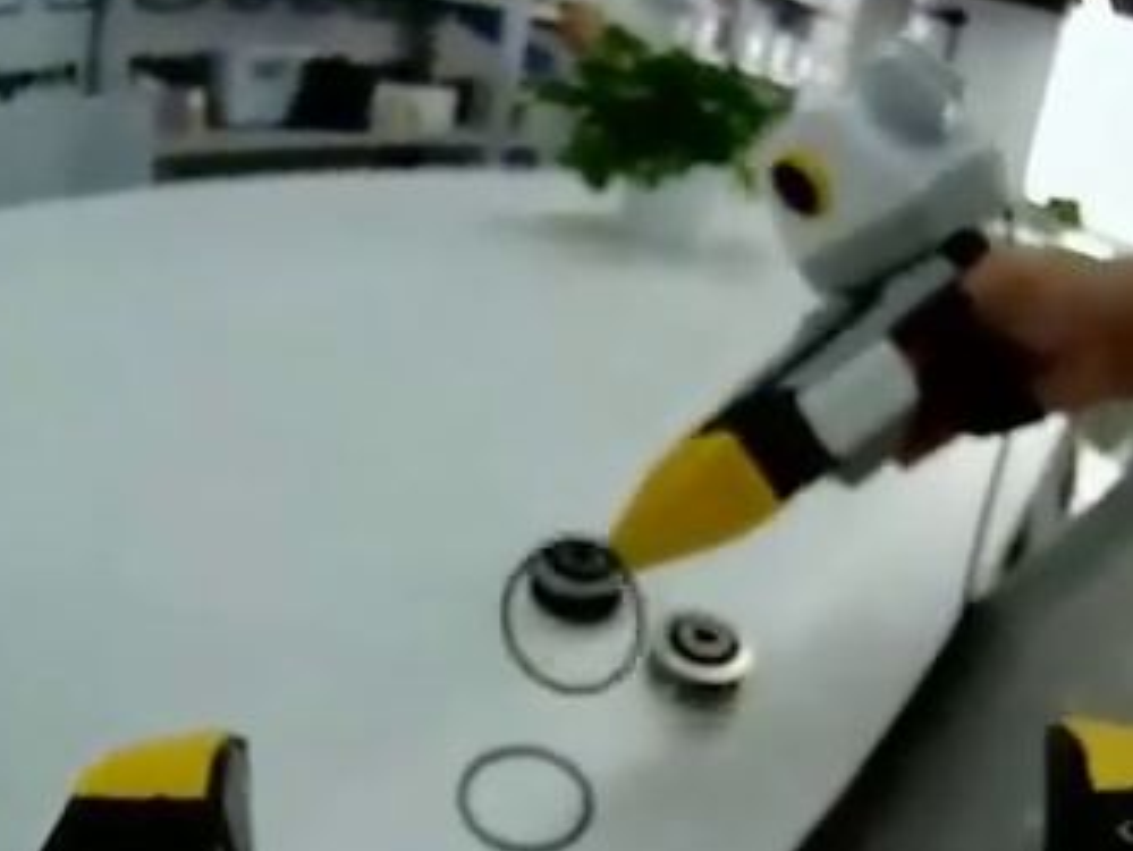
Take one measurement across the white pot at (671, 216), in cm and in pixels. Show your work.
Real span ~ 13.0 cm
Edge pixels: (624, 211), (716, 211)
Span in the image = 716 - 624 = 92 px
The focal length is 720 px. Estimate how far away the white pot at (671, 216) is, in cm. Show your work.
Distance from the camera = focal length * real span / span in the image = 720 * 13.0 / 92 = 101.7 cm
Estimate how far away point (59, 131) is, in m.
0.88
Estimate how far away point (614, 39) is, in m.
0.92
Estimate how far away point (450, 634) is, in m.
0.28
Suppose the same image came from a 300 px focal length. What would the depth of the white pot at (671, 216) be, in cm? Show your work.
Distance from the camera = focal length * real span / span in the image = 300 * 13.0 / 92 = 42.4 cm
